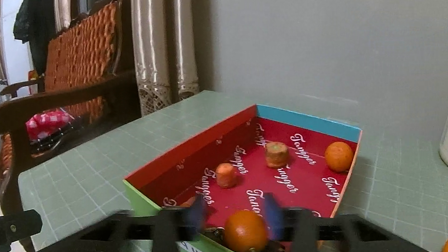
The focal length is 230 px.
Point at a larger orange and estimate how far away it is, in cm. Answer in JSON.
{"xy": [246, 233], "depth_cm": 13.3}
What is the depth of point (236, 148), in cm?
33.2
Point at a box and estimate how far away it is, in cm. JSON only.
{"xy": [171, 178], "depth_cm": 24.1}
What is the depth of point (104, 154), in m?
0.344
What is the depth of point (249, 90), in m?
0.623
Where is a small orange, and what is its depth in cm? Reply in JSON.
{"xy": [339, 154], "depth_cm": 26.9}
